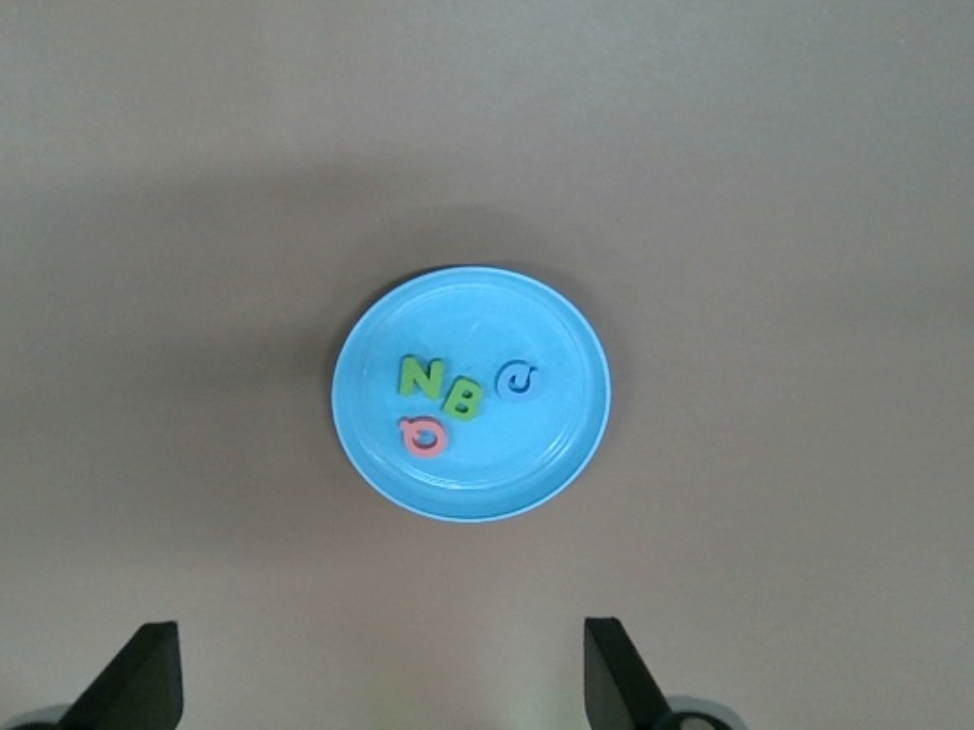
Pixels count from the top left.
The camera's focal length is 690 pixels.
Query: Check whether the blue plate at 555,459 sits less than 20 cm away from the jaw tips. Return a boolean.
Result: false
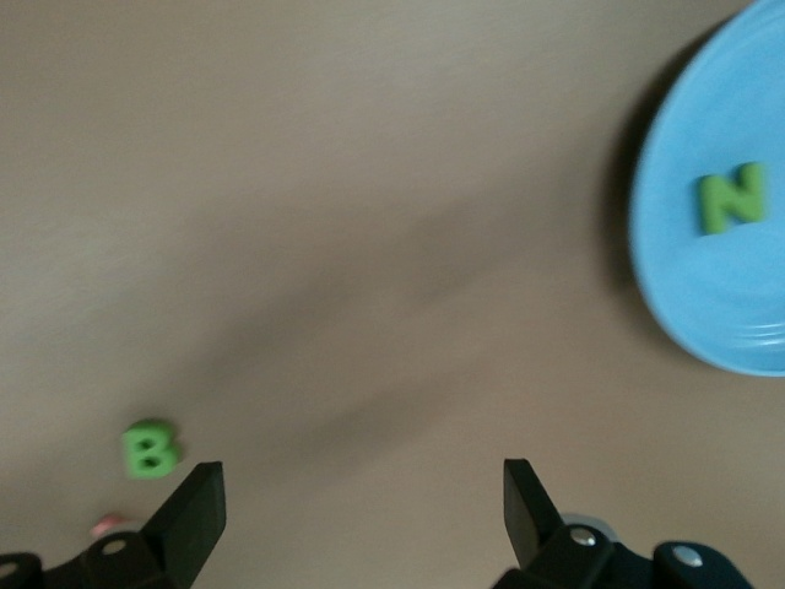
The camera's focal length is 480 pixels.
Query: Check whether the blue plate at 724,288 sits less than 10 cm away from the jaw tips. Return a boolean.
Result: false
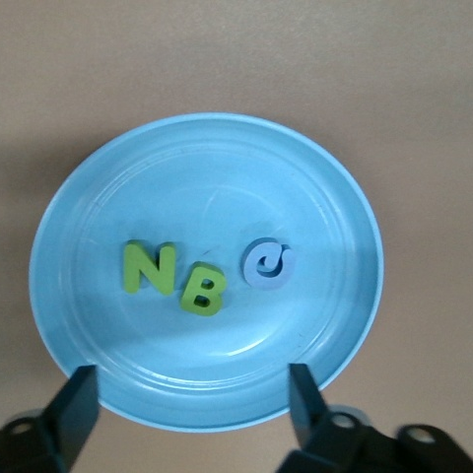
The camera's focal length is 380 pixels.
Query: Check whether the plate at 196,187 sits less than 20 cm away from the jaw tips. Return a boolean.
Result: true
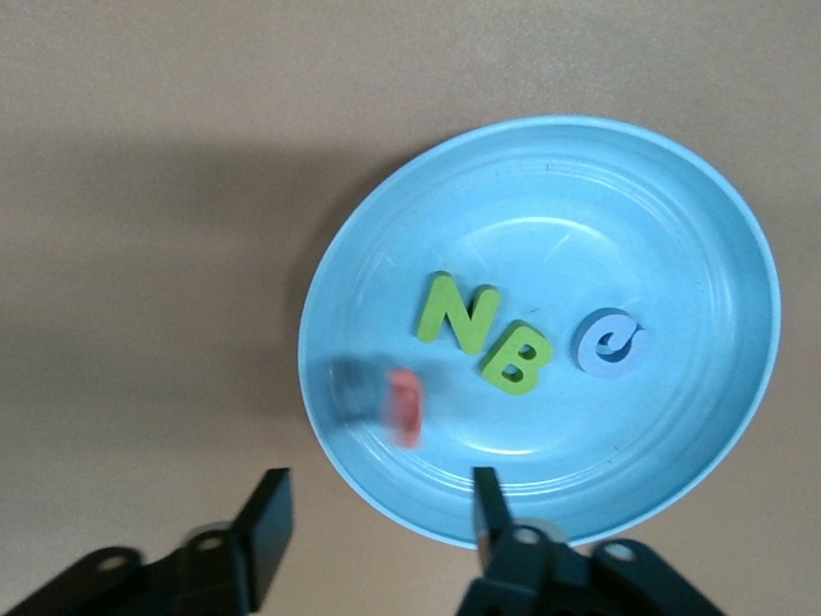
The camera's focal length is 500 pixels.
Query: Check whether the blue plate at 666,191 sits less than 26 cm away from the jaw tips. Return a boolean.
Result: true
